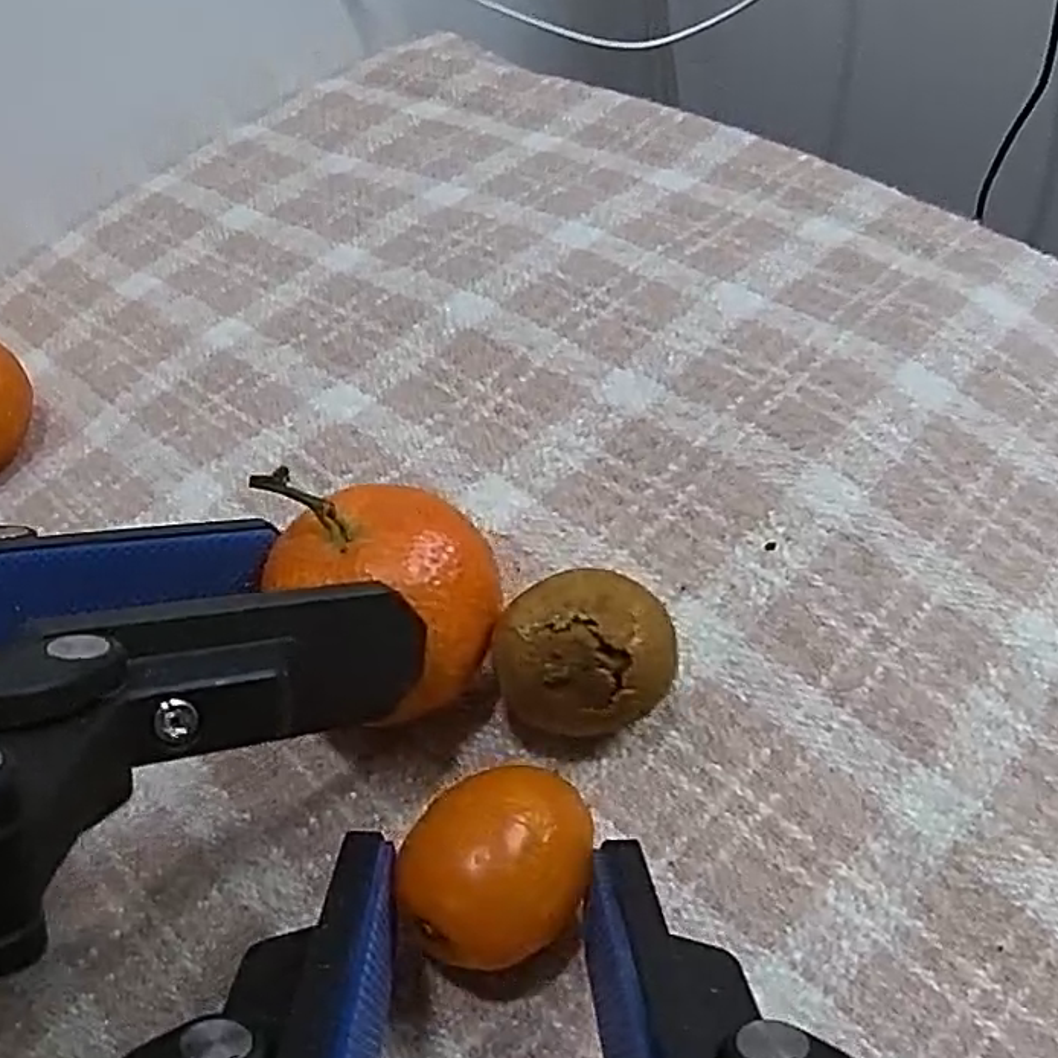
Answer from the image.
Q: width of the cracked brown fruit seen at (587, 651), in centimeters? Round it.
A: roughly 3 cm
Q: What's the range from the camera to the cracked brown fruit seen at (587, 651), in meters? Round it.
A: roughly 0.13 m
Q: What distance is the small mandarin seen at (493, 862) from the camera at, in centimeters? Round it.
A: roughly 11 cm
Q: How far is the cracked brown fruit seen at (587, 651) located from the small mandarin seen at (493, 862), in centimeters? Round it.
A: roughly 4 cm
